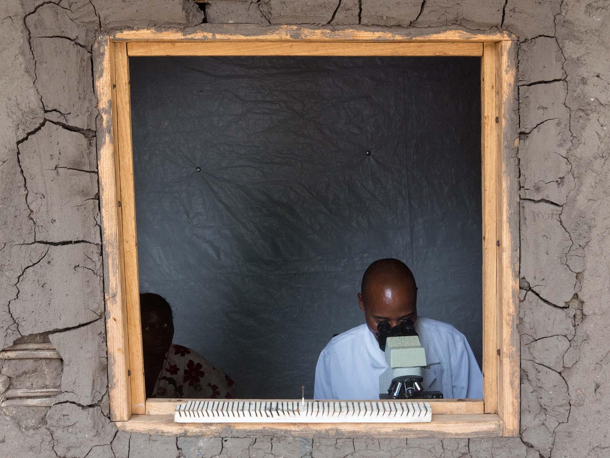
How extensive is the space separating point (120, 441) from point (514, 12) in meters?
1.84

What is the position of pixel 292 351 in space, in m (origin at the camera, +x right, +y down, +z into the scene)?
(-0.10, 1.00, 4.68)

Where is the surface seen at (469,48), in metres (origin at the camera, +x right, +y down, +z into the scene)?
(0.53, -0.58, 1.84)

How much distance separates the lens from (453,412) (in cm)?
189

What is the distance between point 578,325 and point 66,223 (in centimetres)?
164

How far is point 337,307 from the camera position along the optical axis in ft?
15.2

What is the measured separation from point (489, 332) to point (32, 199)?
4.98 feet

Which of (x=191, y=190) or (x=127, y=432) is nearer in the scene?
(x=127, y=432)

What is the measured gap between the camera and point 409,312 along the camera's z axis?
278 centimetres

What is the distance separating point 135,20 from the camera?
1776 millimetres

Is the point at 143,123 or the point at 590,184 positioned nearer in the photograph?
the point at 590,184

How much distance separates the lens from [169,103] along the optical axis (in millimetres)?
4380

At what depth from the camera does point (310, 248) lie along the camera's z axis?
453cm

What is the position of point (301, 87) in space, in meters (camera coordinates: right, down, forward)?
(-0.02, -1.06, 4.31)

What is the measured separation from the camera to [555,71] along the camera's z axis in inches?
69.8

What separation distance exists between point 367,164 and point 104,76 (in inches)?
112

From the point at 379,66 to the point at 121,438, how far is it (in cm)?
329

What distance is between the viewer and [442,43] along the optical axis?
1.83 meters

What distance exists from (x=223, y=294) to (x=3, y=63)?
9.90ft

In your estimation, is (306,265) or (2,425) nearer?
(2,425)

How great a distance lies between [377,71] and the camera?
14.1 ft
